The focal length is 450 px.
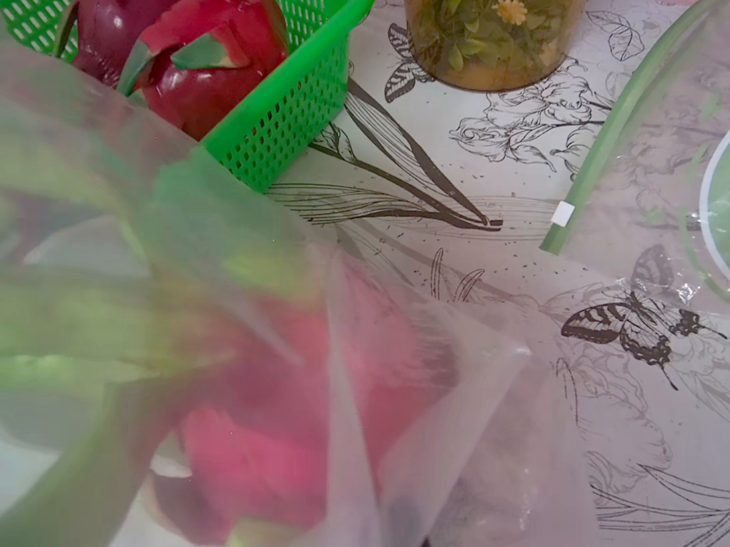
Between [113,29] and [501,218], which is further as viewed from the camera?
[113,29]

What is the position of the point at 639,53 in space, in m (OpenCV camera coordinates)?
(0.232, -0.173, 0.365)

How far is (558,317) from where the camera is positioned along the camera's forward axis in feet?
0.90

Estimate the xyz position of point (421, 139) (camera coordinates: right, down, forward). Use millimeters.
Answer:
(45, -99, 353)

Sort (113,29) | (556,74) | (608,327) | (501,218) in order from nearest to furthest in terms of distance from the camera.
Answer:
1. (608,327)
2. (501,218)
3. (113,29)
4. (556,74)

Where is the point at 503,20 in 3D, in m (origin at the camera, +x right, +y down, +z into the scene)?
(0.098, -0.168, 0.312)

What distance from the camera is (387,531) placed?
82 mm

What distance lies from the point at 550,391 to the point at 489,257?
0.291ft

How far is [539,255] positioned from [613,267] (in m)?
0.05

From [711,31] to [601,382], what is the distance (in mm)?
206

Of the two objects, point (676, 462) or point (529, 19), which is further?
point (529, 19)

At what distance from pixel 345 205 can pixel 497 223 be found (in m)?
0.11

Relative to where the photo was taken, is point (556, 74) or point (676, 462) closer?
point (676, 462)

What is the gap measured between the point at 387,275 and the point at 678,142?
0.609 ft

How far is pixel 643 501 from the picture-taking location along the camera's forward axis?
22.4 cm

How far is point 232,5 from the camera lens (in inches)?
11.46

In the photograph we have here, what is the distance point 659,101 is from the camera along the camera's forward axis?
25.7 cm

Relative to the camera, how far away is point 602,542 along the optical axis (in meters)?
0.22

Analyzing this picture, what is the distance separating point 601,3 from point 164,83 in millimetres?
379

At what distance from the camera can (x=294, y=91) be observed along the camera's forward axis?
0.960ft

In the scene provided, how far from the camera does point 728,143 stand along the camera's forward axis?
224 millimetres

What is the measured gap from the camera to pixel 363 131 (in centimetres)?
36.4

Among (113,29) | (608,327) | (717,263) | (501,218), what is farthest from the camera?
(113,29)
